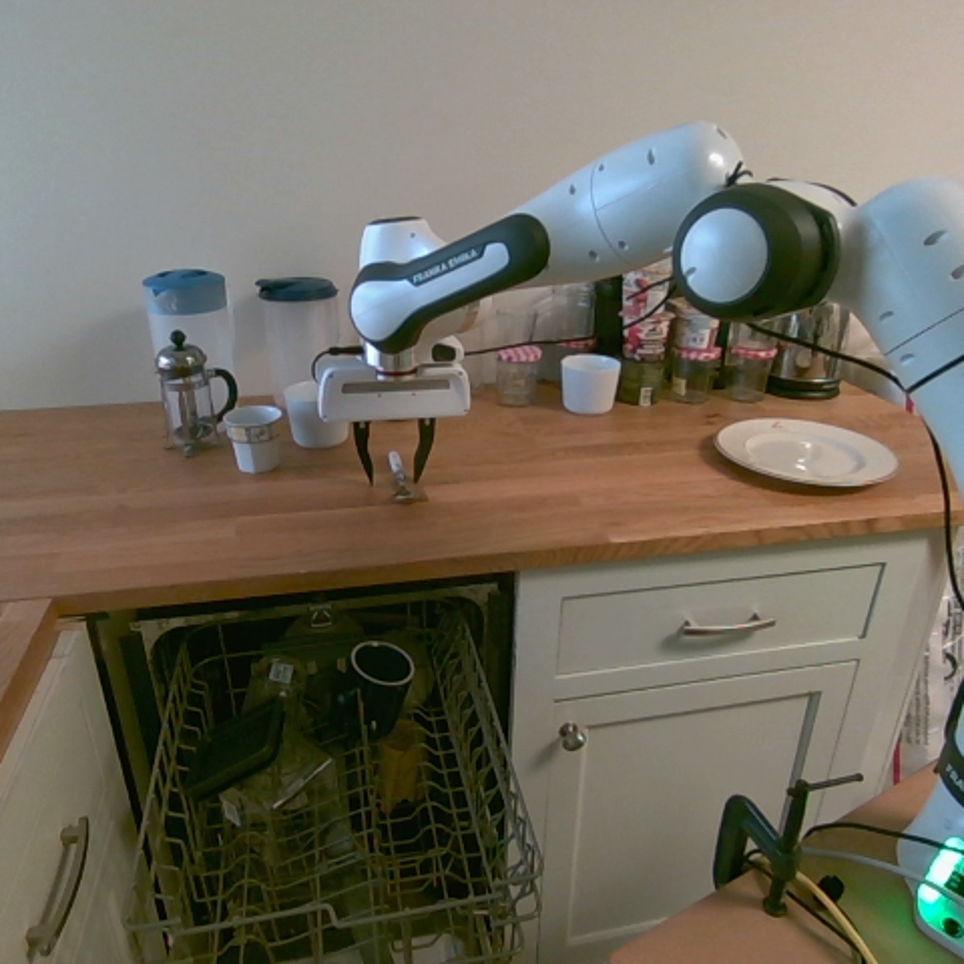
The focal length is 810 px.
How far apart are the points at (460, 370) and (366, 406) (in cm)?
13.1
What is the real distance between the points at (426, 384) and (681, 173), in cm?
46.1
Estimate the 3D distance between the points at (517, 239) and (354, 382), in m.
0.352
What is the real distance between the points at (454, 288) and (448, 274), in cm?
1.5
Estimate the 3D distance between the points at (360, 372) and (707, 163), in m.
0.501
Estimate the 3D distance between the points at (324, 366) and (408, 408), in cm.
12.2
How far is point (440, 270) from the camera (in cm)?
79.9
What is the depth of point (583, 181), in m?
0.731
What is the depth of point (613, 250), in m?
0.734
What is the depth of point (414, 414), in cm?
106.4
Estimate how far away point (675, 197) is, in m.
0.675
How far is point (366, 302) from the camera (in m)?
0.855
